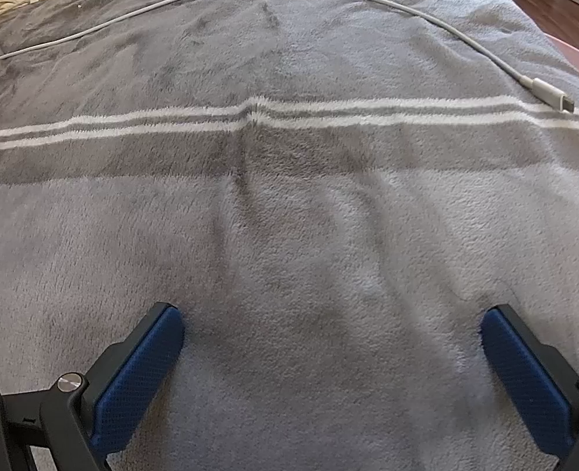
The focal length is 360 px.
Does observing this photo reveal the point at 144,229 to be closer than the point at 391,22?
Yes

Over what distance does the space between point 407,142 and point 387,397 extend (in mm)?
106

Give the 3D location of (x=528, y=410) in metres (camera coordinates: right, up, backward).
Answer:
(0.062, -0.049, -0.073)

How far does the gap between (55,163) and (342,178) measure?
151mm

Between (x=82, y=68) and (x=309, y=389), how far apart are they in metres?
0.26

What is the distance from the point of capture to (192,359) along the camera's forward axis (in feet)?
0.36

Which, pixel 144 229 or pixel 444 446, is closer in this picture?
pixel 444 446

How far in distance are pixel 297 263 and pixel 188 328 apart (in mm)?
44

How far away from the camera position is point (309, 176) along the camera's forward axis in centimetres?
14.4

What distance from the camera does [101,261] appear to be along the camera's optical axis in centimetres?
13.0

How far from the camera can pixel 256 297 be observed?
119mm

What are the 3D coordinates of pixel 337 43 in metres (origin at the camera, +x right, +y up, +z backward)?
(0.027, 0.117, -0.197)

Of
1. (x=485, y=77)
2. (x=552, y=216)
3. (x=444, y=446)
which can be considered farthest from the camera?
(x=485, y=77)

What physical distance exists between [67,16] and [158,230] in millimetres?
351

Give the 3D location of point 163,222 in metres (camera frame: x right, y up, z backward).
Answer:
(-0.050, 0.005, -0.138)

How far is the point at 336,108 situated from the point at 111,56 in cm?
17.9

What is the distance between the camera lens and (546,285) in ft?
0.35

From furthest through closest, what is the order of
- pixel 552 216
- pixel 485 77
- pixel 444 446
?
1. pixel 485 77
2. pixel 552 216
3. pixel 444 446

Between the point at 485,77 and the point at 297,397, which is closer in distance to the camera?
the point at 297,397

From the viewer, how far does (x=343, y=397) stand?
0.10 meters

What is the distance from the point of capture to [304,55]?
19.1cm

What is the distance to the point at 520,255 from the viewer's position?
0.382 ft

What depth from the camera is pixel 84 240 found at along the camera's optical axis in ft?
0.45
